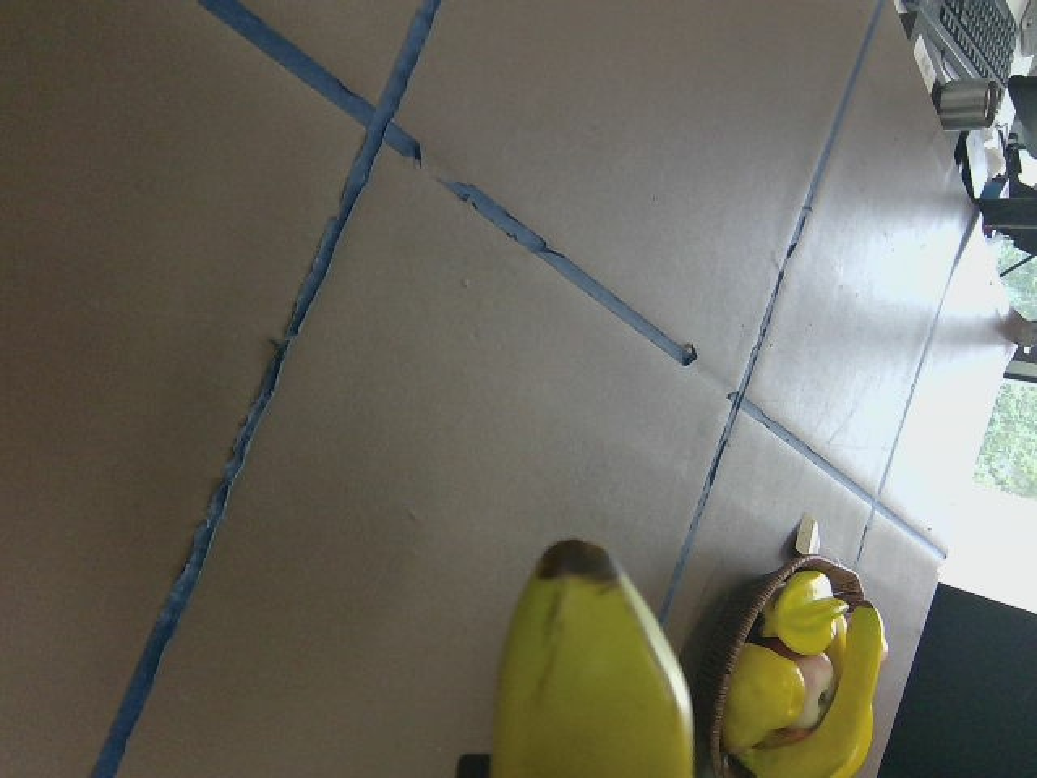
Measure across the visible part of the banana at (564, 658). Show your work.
True size ~ 5.8 cm
Edge pixels: (503, 658), (674, 658)
Apparent size = 674 - 503 = 171 px
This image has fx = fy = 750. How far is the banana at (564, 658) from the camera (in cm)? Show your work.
Depth = focal length * true size / apparent size = 750 * 5.8 / 171 = 25.4 cm
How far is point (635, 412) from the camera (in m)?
0.52
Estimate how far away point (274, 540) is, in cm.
34.3
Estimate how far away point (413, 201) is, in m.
0.36
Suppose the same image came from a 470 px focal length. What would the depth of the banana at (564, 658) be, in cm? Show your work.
Depth = focal length * true size / apparent size = 470 * 5.8 / 171 = 15.9 cm
